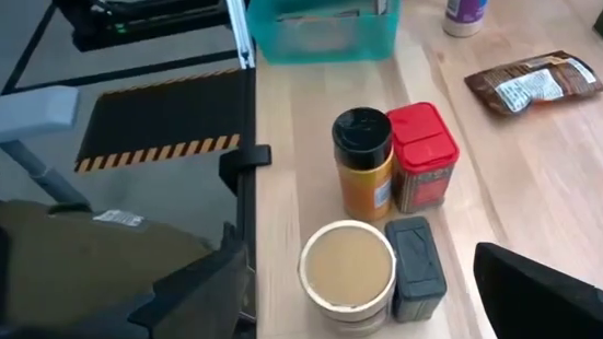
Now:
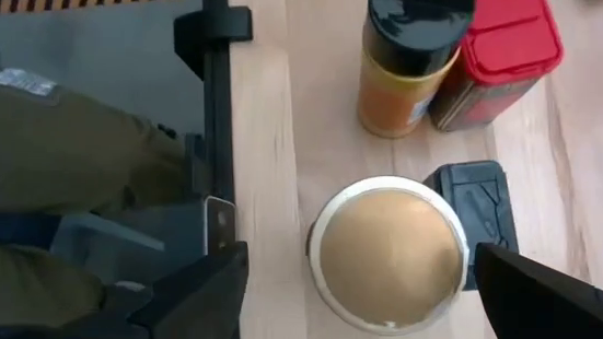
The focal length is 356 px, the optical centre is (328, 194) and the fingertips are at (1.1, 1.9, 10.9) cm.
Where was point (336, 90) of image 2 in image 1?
[327, 192]
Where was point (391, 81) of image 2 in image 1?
[355, 175]
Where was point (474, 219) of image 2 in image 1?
[412, 253]
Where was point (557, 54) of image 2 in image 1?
[455, 151]
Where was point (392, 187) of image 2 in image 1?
[345, 225]
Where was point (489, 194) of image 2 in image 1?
[420, 236]
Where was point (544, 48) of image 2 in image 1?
[446, 149]
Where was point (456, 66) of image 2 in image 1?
[398, 165]
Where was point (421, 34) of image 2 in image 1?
[364, 144]
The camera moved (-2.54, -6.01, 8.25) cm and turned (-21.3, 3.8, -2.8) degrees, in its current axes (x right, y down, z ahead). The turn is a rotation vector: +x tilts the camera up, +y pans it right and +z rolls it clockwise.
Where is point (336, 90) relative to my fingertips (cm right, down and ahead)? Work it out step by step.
Match in image 1: (327, 192)
Lens distortion: small
Without the rotation = (327, 192) rotated by (21.3, -3.8, 2.8) degrees = (306, 52)
Parallax in y = 52 − 90 = -38 px
Pixels from centre = 52 − 194 = -142 px
Depth = (focal length × move down − pixels from centre × move ahead) / parallax = (356 × (-6.01) − (-142) × 8.25) / (-38) = (-2139.56 − (-1171.5)) / (-38) = -968.06 / (-38) = 25.5 cm
Right of the camera = (x − centre x) × depth / focal length = (336 − 328) × 25.5 / 356 = 0.6 cm
Down from the camera = (y − centre y) × depth / focal length = (90 − 194) × 25.5 / 356 = -7.4 cm
From the fingertips = (right, down, depth) − fingertips = (0.6, -7.4, 25.5) − (1.1, 1.9, 10.9) = (-0.5, -9.3, 14.6) cm
Between the fingers? no
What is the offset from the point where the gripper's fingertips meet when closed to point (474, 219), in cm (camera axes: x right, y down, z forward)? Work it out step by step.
Match in image 1: (412, 253)
Lens distortion: small
Without the rotation = (412, 253) rotated by (21.3, -3.8, 2.8) degrees = (388, 123)
Parallax in y = 123 − 219 = -96 px
Pixels from centre = 123 − 194 = -71 px
Depth = (focal length × move down − pixels from centre × move ahead) / parallax = (356 × (-6.01) − (-71) × 8.25) / (-96) = (-2139.56 − (-585.75)) / (-96) = -1553.81 / (-96) = 16.2 cm
Right of the camera = (x − centre x) × depth / focal length = (474 − 328) × 16.2 / 356 = 6.6 cm
Down from the camera = (y − centre y) × depth / focal length = (219 − 194) × 16.2 / 356 = 1.1 cm
From the fingertips = (right, down, depth) − fingertips = (6.6, 1.1, 16.2) − (1.1, 1.9, 10.9) = (5.5, -0.8, 5.3) cm
Between the fingers? no
